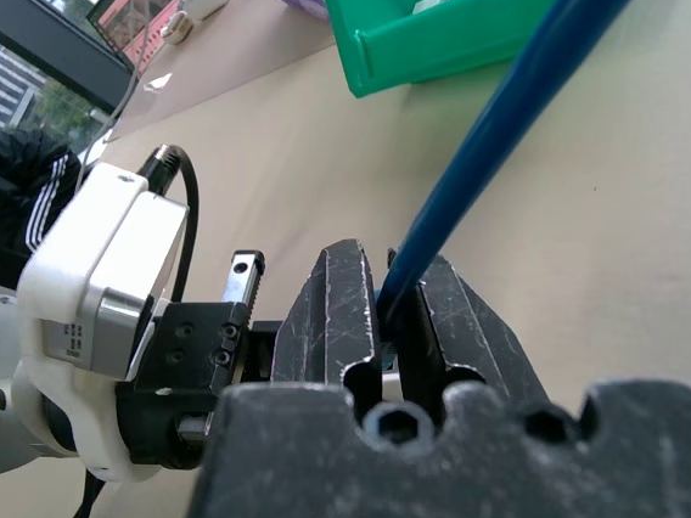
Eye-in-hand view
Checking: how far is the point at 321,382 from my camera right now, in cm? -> About 6.2 centimeters
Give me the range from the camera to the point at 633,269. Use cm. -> About 16.1 centimeters
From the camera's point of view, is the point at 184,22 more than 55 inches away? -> No
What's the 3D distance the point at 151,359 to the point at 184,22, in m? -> About 0.592 meters
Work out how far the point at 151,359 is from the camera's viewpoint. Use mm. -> About 144 millimeters
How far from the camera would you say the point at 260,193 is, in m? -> About 0.327 meters
